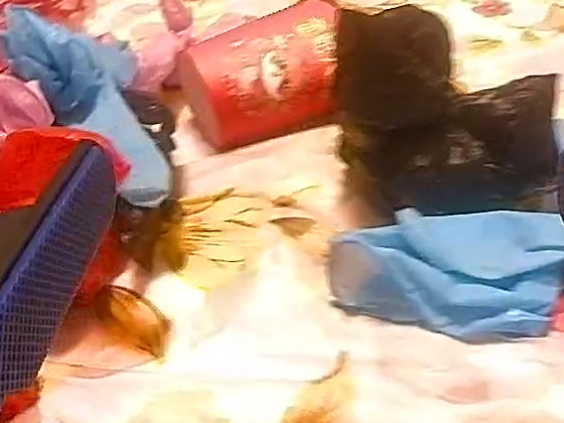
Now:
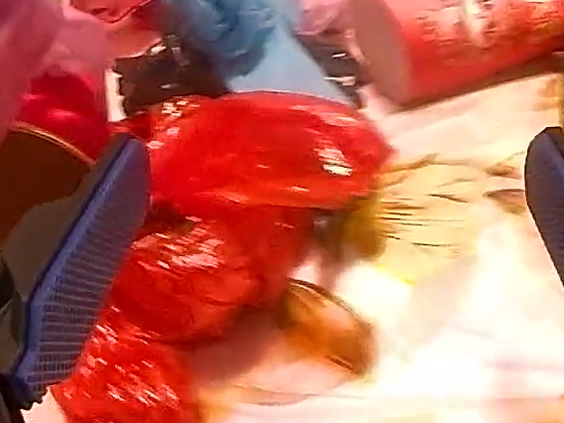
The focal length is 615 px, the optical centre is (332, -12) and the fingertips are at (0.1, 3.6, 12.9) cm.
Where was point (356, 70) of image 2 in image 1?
[170, 119]
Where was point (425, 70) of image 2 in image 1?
[230, 120]
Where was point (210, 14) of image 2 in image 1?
[45, 74]
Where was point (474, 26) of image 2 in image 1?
[270, 83]
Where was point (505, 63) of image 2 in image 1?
[304, 113]
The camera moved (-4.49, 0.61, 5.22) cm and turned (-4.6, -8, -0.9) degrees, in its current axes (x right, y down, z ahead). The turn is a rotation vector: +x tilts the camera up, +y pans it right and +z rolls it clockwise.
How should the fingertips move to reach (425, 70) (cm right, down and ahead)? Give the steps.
In image 1: (230, 120)
Lens distortion: small
With the camera's turn undone = (230, 120) rotated by (4.6, 8, 0.9) degrees = (316, 67)
Parallax in x = 316 - 425 = -109 px
Pixels from centre = 316 - 332 = -16 px
Depth = (focal length * move right - pixels from centre * move ahead) / parallax = (615 * (-4.49) - (-16) * 5.22) / (-109) = (-2761.35 - (-83.52)) / (-109) = -2677.83 / (-109) = 24.6 cm
Right of the camera = (x - centre x) * depth / focal length = (425 - 332) * 24.6 / 615 = 3.7 cm
Down from the camera = (y - centre y) * depth / focal length = (70 - (-12)) * 24.6 / 615 = 3.3 cm
From the fingertips = (right, down, depth) - fingertips = (3.7, 3.3, 24.6) - (0.1, 3.6, 12.9) = (3.6, -0.3, 11.7) cm
Is that point where the fingertips would close? no
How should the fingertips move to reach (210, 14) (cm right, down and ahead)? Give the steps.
In image 1: (45, 74)
Lens distortion: too large to triangulate
Depth ~ 20.0 cm
Right of the camera = (x - centre x) * depth / focal length = (210 - 332) * 20.0 / 615 = -4.0 cm
Down from the camera = (y - centre y) * depth / focal length = (14 - (-12)) * 20.0 / 615 = 0.8 cm
From the fingertips = (right, down, depth) - fingertips = (-4.0, 0.8, 20.0) - (0.1, 3.6, 12.9) = (-4.1, -2.8, 7.1) cm
Is that point where the fingertips would close? no
